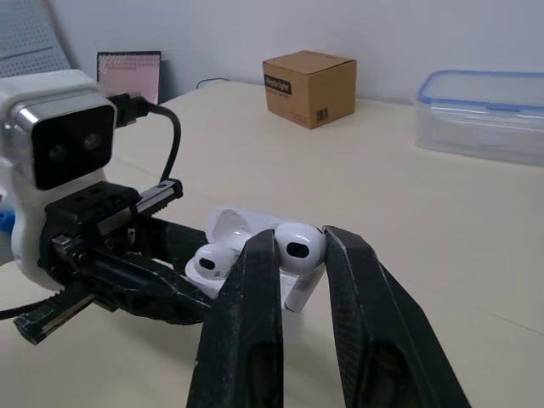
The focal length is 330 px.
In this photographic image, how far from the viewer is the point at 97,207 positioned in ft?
0.535

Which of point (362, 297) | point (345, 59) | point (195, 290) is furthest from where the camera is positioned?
point (345, 59)

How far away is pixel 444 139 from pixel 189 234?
0.432m

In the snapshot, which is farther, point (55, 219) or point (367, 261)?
point (55, 219)

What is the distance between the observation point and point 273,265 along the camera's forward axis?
0.076 metres

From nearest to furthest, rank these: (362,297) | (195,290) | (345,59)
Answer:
(362,297), (195,290), (345,59)

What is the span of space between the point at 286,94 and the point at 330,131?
10.4cm

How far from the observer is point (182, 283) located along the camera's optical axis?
128 mm

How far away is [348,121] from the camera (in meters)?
0.607

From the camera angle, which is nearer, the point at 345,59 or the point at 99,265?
the point at 99,265

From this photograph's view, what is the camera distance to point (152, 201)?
0.195 metres

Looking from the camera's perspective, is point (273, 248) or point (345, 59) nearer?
point (273, 248)

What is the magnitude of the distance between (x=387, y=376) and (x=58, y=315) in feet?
0.468

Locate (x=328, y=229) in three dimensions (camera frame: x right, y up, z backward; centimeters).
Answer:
(1.7, -0.7, -9.7)

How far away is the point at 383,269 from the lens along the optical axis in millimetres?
74

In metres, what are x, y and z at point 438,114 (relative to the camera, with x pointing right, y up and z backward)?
(0.228, 0.124, -0.449)

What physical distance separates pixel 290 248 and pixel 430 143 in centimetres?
46.7

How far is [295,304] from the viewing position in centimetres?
11.6

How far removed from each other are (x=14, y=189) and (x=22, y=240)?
0.026m

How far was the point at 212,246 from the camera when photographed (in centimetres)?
12.5

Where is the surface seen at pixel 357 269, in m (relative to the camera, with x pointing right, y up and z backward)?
(0.019, -0.014, -0.073)

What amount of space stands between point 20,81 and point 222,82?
2.484 feet

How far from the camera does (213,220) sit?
12.6 cm
